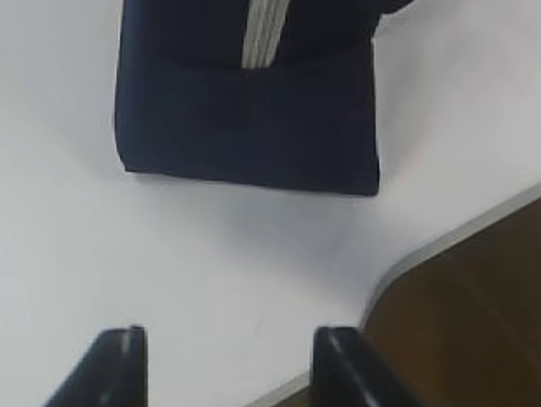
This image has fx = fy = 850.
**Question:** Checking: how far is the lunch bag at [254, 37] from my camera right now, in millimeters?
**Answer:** 339

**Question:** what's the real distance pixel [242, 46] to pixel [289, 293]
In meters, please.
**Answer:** 0.12

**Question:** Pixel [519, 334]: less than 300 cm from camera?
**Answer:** yes

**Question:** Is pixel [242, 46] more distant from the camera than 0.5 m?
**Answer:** no

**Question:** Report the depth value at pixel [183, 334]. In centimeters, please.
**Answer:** 39

